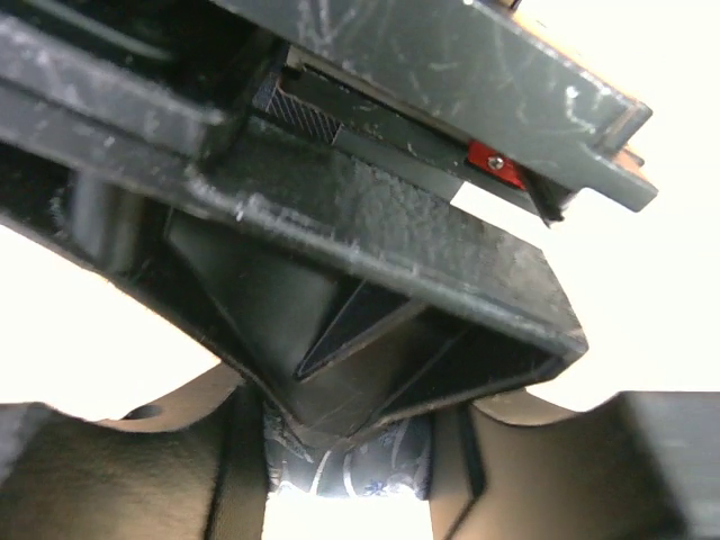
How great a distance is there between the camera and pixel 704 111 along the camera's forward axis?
142 millimetres

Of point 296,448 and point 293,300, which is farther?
point 296,448

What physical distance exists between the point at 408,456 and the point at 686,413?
0.083 m

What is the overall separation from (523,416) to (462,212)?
3.0cm

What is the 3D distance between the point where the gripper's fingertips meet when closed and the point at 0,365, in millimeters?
123

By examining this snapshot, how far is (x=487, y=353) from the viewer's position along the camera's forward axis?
0.243ft

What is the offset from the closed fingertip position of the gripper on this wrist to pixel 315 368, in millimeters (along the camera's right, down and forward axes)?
(-6, 0, -63)

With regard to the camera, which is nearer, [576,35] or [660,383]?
[576,35]

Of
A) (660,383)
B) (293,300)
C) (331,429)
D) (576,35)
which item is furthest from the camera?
(660,383)

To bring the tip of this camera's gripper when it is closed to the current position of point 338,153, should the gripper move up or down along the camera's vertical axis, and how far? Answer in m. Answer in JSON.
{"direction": "up", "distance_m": 0.034}

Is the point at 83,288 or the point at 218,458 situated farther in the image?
the point at 83,288

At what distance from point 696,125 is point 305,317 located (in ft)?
0.480

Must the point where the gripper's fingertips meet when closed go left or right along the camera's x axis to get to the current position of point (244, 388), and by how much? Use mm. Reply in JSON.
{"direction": "left", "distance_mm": 20}

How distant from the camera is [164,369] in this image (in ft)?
0.504

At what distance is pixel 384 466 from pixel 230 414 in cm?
5.3

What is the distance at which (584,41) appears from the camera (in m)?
0.137

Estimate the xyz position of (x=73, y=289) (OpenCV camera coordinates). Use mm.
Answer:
(-97, 6, 147)

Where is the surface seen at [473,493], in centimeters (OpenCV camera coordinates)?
(1.7, 3.3, 6.5)

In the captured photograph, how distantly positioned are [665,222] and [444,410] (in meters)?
0.116

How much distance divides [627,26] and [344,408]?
0.470 feet

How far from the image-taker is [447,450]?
82mm

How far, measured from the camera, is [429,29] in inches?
1.50

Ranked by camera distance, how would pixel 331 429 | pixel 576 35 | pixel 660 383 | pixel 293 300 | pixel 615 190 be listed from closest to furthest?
1. pixel 615 190
2. pixel 293 300
3. pixel 331 429
4. pixel 576 35
5. pixel 660 383

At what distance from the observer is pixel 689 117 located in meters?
0.142

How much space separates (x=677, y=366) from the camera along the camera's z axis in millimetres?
158

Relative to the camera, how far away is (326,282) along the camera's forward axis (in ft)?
0.245

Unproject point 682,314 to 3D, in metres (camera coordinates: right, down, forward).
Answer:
(0.114, 0.015, 0.155)
